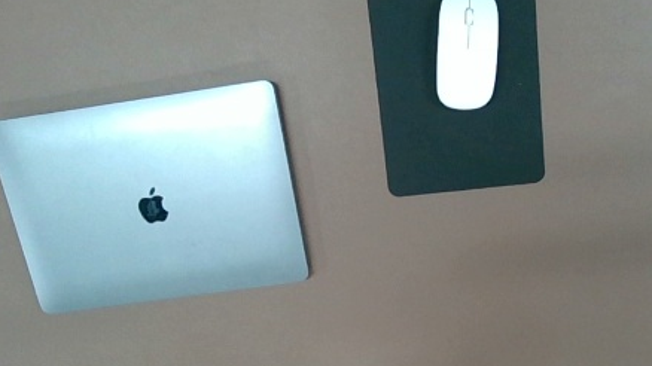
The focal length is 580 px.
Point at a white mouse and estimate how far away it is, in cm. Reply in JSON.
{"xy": [468, 40], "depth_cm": 54.6}
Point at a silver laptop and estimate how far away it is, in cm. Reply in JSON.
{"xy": [157, 197], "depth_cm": 60.5}
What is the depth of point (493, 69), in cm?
56.1
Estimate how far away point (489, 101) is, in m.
0.588
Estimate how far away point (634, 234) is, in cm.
62.1
